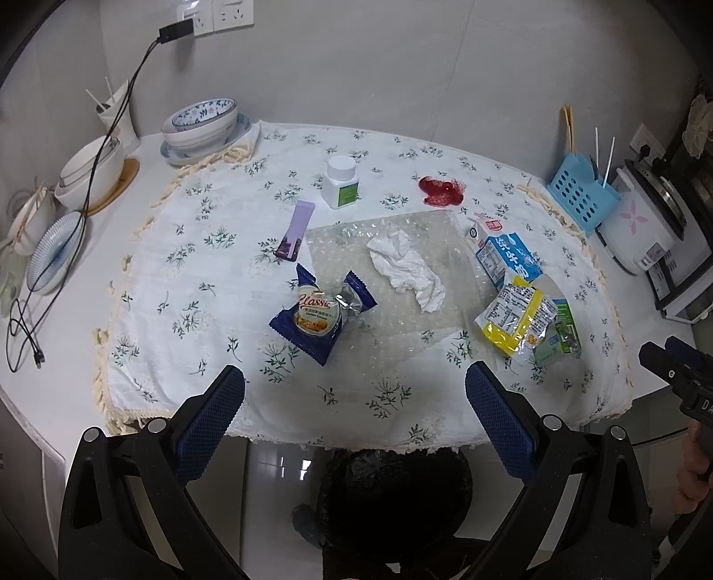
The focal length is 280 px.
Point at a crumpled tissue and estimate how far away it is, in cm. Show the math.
Pixel: (406, 268)
Edge pixels: (380, 236), (435, 310)
Size in the image = sqrt((435 - 380)**2 + (310 - 236)**2) = 92 px
Real size ~ 10.3 cm
Depth = focal length * real size / size in the image = 280 * 10.3 / 92 = 31.3 cm
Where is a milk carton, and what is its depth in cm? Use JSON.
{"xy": [506, 259], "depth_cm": 31.2}
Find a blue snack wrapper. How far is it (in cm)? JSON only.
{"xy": [319, 312], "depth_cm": 26.8}
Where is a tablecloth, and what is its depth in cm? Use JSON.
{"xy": [187, 286], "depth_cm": 29.2}
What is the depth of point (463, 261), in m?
0.355
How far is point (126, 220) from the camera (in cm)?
33.8
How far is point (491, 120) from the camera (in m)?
0.441
